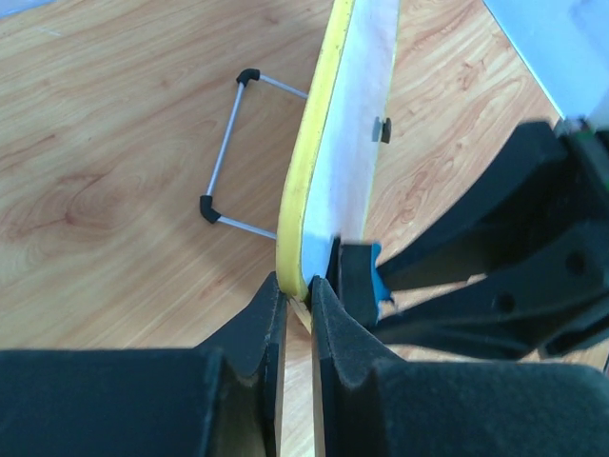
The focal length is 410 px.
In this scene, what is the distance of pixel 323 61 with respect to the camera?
11.9 cm

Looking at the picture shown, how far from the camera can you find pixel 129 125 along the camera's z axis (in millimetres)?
333

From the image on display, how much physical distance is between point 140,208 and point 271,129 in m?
0.147

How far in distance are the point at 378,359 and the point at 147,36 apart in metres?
0.376

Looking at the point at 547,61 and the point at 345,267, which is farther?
the point at 547,61

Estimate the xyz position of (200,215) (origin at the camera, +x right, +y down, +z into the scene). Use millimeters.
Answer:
(-87, -11, 343)

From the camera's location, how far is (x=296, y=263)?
4.47 inches

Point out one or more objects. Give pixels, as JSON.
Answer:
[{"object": "wire stand", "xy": [230, 125]}]

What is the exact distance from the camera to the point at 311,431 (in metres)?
0.343

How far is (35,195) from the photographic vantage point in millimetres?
288

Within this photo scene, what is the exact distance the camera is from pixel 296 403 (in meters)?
0.343

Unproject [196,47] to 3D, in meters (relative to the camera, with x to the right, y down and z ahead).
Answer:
(-0.101, -0.169, 0.381)

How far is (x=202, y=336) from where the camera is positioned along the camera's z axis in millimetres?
320

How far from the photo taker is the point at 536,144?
151 millimetres

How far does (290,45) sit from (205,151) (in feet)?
0.543

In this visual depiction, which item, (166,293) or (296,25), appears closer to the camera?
(166,293)

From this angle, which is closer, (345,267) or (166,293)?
(345,267)

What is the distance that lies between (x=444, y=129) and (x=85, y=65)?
1.342 feet
